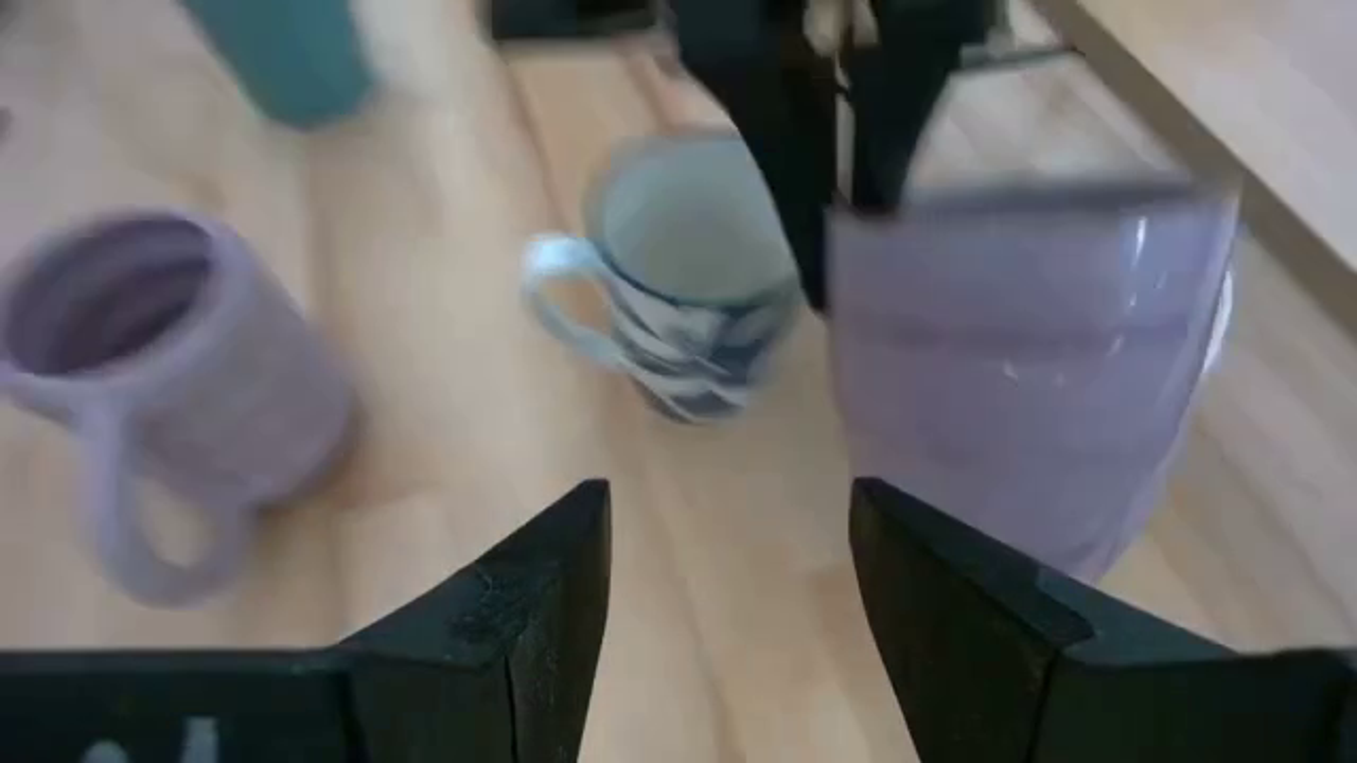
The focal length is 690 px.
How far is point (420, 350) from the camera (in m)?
0.342
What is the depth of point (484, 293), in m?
0.360
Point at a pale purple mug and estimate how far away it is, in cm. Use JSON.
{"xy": [124, 295], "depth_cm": 26.3}
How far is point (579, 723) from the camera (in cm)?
8.5
